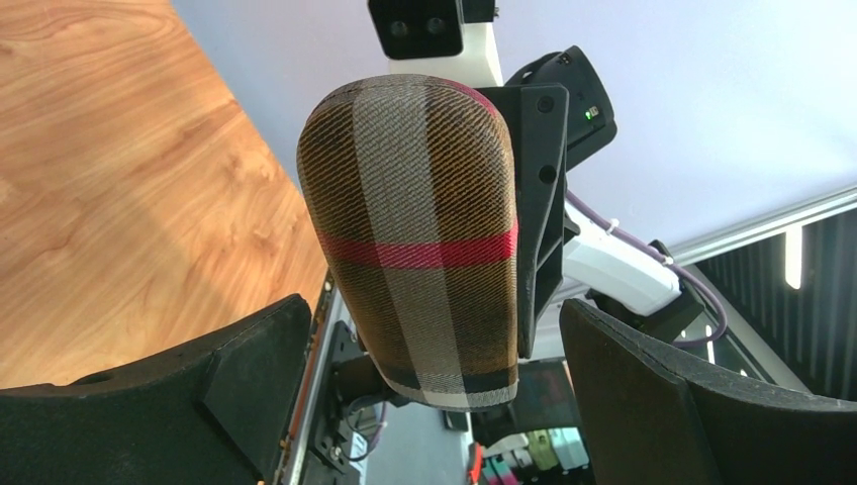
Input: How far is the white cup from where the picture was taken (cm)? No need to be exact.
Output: I can't spot any white cup.
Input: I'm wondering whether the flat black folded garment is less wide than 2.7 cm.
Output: This photo doesn't show any flat black folded garment.
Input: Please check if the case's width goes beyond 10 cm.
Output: No.
